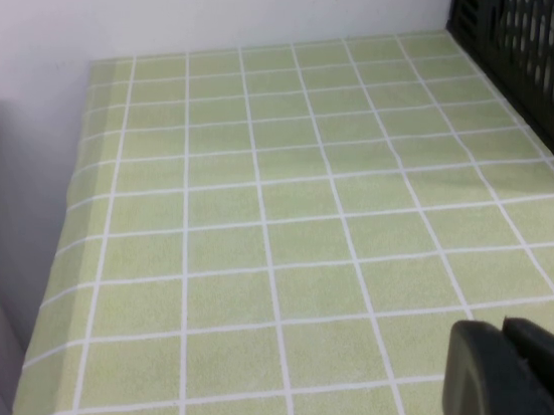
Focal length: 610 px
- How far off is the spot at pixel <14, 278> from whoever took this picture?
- ~72.4 cm
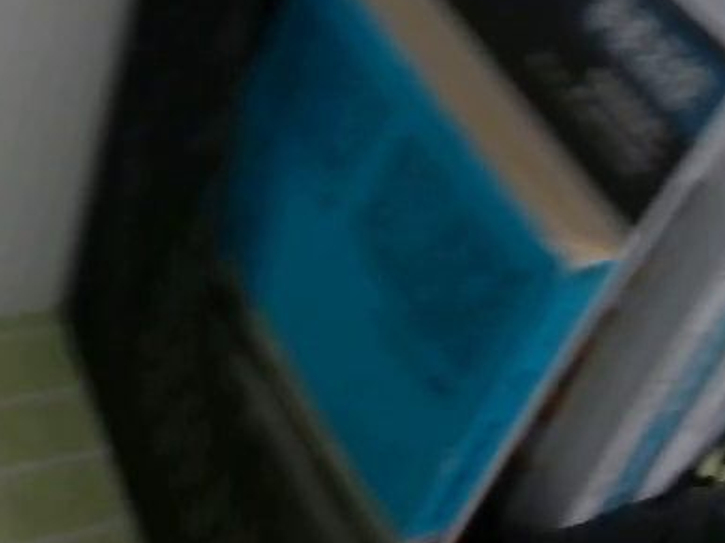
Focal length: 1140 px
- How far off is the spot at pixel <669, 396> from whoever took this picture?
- ~38.5 cm
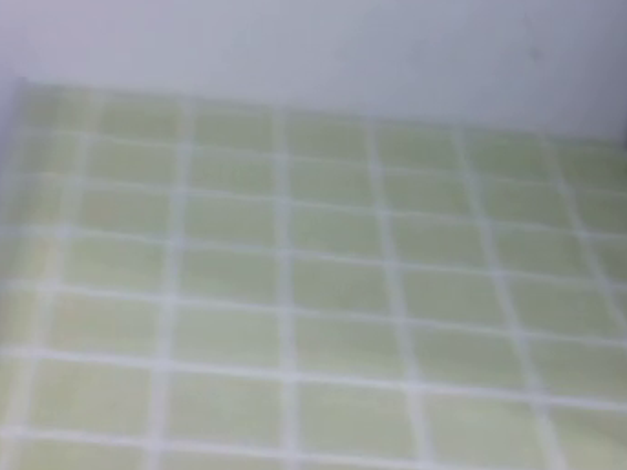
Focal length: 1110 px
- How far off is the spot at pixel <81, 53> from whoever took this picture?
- ~58.5 cm
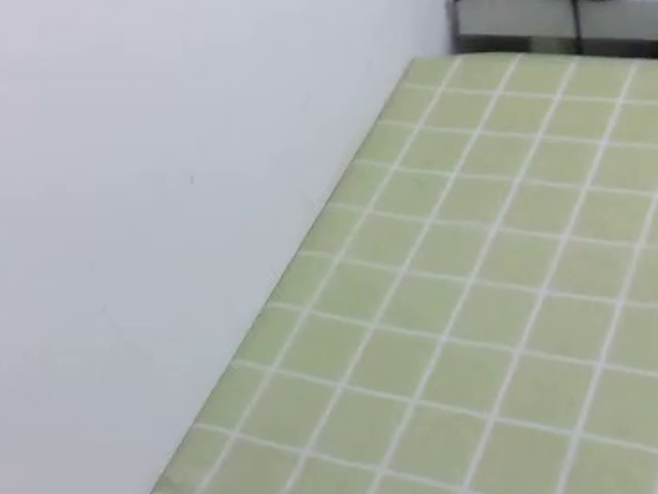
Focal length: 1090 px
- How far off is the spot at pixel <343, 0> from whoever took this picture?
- ~68.6 cm
